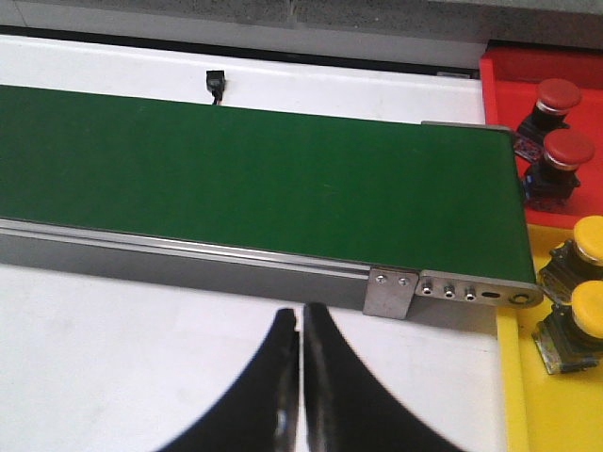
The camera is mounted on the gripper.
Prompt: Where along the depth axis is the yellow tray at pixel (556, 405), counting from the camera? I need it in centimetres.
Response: about 32.3 centimetres

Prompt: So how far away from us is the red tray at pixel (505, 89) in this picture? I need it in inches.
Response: about 20.9 inches

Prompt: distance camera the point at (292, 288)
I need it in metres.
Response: about 0.360 metres

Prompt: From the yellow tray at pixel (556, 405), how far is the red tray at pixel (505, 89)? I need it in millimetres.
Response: about 349 millimetres

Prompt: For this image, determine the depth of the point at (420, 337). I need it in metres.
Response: about 0.358 metres

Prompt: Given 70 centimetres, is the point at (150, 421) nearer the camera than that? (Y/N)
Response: Y

